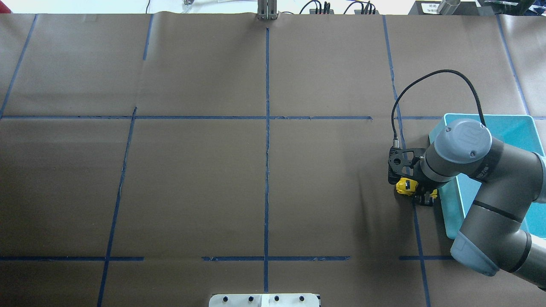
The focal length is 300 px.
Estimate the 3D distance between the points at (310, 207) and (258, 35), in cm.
60.3
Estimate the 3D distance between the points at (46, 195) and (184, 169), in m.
0.374
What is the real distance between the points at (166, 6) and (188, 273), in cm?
101.6
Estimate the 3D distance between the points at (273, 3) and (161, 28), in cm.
38.4
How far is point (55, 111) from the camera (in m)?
0.897
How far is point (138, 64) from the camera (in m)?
0.964
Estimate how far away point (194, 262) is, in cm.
75.3
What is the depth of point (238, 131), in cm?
88.4
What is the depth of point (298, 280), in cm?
73.8
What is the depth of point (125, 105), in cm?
90.5
